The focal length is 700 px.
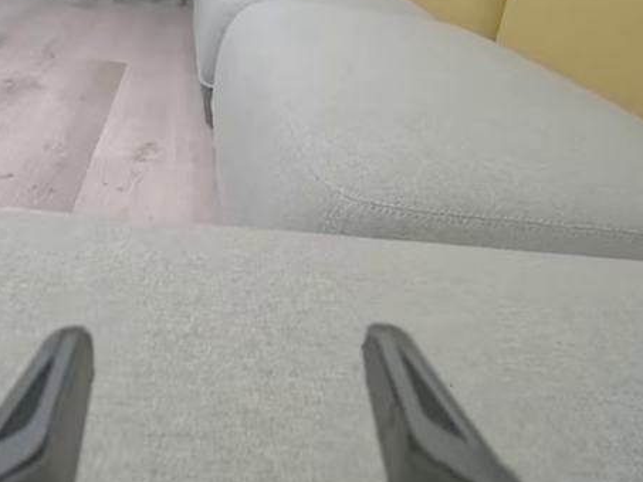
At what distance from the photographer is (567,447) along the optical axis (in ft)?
0.870

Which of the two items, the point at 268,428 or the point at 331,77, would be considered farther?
the point at 331,77

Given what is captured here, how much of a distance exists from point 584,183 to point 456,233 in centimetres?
15.5

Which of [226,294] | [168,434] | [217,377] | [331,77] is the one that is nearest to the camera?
[168,434]

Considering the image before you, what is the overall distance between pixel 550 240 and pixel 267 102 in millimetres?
406

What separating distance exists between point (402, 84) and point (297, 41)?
267 mm

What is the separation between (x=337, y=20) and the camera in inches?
52.10

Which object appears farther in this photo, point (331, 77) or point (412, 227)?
point (331, 77)

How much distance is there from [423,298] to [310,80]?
58.4 cm

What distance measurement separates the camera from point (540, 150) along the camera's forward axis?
73.0 cm

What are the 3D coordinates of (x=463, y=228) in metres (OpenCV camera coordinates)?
(0.119, -0.009, 0.621)

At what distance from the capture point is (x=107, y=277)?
32.4cm

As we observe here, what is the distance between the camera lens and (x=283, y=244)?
40.5cm

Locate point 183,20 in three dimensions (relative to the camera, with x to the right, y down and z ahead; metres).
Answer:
(-0.611, -0.973, 3.085)

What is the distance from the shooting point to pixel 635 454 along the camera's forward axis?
0.269 meters

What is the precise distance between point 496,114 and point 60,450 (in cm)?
78.8

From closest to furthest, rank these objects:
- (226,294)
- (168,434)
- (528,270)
(168,434) → (226,294) → (528,270)

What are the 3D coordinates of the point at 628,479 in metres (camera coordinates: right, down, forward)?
(0.108, 0.085, 0.256)

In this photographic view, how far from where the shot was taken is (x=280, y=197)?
69.1 centimetres

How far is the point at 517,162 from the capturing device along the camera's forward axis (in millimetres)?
699

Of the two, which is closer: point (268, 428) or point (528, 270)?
point (268, 428)

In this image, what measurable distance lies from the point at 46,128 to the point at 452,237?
1253mm

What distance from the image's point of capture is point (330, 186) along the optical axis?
25.08 inches
